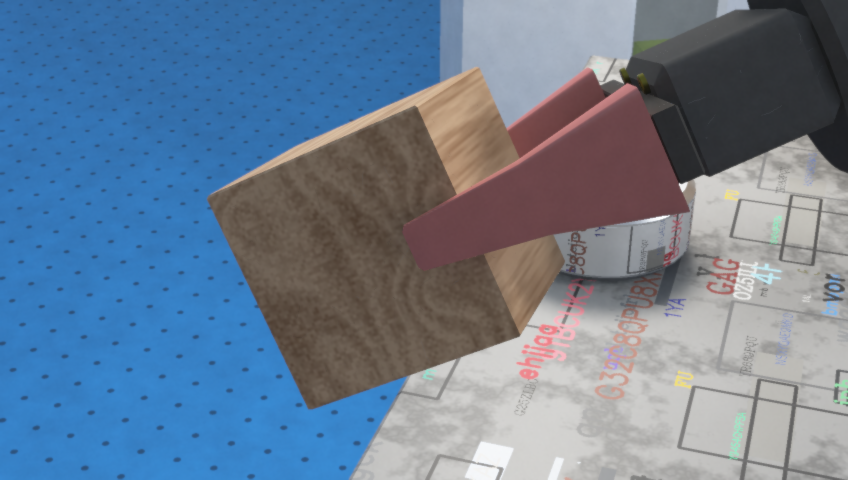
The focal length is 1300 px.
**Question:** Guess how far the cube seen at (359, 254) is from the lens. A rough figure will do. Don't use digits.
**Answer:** Two hundred ninety-eight millimetres

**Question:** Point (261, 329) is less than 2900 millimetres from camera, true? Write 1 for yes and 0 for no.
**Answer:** 1

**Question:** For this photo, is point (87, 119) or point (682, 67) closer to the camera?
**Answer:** Point (682, 67)

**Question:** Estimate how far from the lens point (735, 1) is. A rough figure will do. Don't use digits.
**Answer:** One thousand seven hundred thirty-five millimetres

